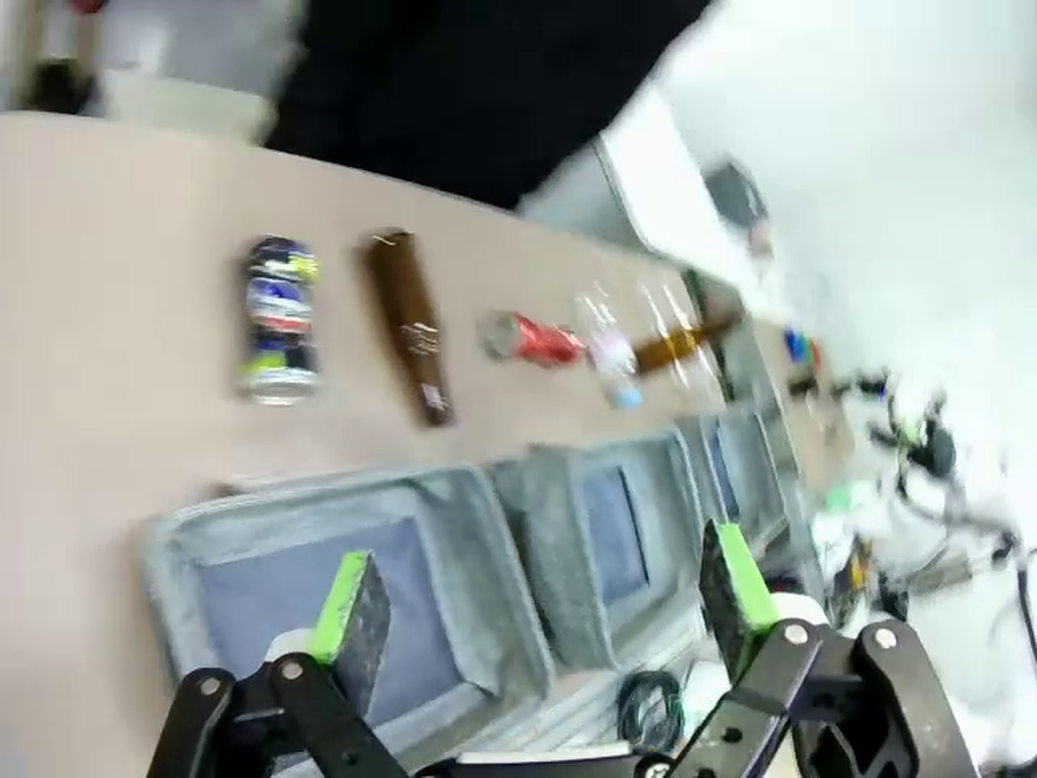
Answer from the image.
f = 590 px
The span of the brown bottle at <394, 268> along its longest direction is 194 millimeters.
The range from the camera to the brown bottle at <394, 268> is 543 millimeters.
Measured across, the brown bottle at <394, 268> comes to 46 millimeters.
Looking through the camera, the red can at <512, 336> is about 649 millimeters away.
